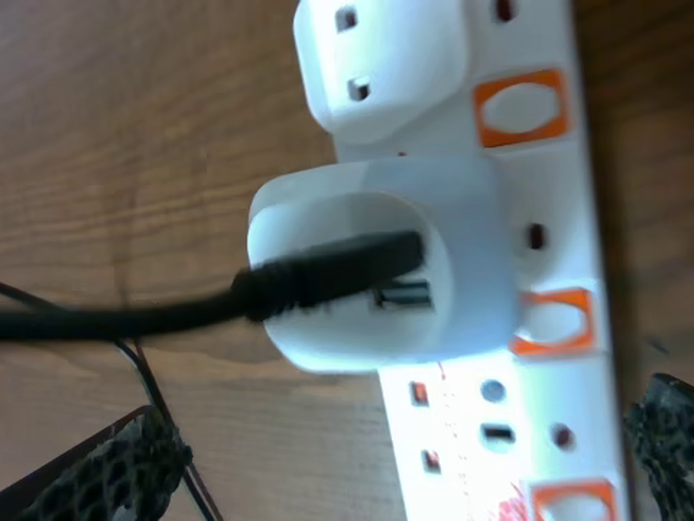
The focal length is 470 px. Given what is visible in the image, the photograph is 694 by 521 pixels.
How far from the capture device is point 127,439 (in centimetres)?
8.1

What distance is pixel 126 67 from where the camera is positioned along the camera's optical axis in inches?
8.30

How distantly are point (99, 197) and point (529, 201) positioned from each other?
210 millimetres

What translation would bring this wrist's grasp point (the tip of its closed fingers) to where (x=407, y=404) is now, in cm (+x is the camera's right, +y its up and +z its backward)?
(1.1, -1.1, -5.2)

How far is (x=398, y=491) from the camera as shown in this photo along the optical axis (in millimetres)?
185

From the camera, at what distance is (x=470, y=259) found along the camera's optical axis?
0.095m

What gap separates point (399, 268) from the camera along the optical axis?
8.6 centimetres

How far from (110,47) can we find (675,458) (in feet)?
0.808

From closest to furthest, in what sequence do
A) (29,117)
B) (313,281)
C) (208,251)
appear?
1. (313,281)
2. (208,251)
3. (29,117)

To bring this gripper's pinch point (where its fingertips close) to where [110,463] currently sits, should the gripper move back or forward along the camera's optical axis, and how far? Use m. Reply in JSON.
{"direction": "back", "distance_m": 0.019}

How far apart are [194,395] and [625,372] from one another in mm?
190

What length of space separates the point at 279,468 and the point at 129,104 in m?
0.176

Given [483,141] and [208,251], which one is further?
[208,251]

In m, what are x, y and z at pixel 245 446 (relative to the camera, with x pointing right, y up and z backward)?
(-0.047, -0.087, -0.225)

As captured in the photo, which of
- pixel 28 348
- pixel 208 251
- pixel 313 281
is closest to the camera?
pixel 313 281

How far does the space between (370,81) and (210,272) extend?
123mm

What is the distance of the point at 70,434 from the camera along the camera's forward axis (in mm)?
304

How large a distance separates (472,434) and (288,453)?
10.3cm

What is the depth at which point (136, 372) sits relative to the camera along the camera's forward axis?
0.837 ft

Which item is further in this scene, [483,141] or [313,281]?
[483,141]

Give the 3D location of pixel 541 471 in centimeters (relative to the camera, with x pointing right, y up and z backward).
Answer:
(5.5, -6.0, -12.8)

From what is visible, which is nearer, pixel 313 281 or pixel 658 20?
pixel 313 281

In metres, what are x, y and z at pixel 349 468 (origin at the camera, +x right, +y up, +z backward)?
(0.001, -0.086, -0.195)

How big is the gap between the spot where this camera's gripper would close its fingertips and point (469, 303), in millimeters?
31

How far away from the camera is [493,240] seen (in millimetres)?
98

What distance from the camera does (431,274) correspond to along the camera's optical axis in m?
0.095

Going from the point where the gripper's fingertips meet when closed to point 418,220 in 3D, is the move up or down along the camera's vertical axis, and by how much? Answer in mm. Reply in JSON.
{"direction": "up", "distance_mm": 42}
